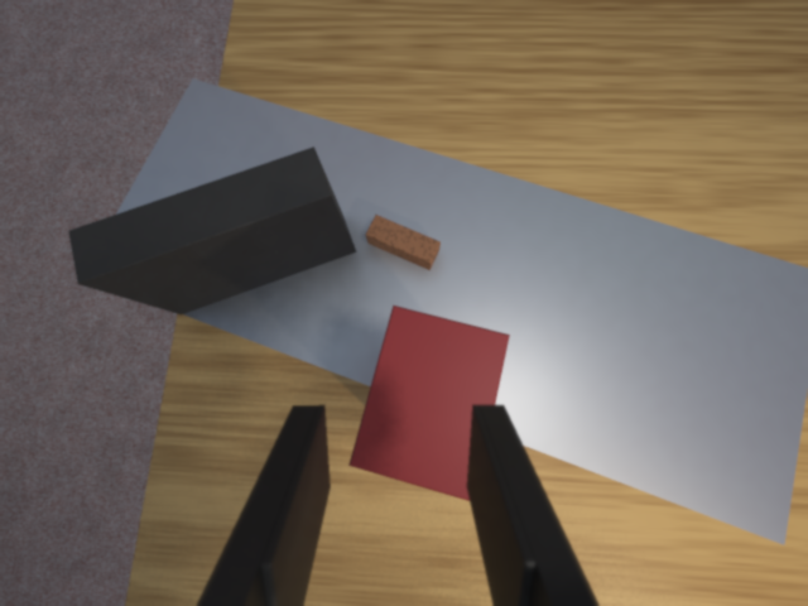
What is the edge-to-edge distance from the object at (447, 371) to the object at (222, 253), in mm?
96 millimeters
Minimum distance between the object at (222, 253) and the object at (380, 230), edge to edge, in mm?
13 millimeters
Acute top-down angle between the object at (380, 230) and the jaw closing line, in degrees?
25 degrees
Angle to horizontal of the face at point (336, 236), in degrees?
90 degrees
